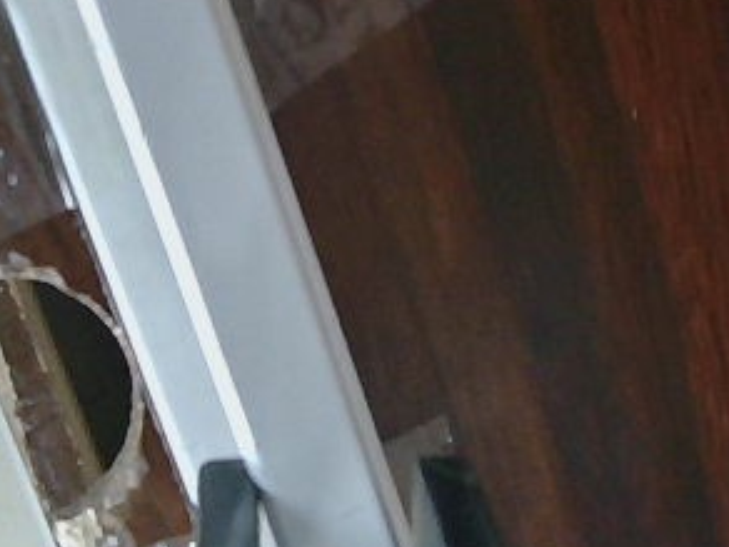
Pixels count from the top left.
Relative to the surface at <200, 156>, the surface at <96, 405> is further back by 11.2 centimetres.
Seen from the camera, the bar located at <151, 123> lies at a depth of 13.1 centimetres.
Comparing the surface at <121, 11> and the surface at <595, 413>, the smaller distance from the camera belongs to the surface at <121, 11>.
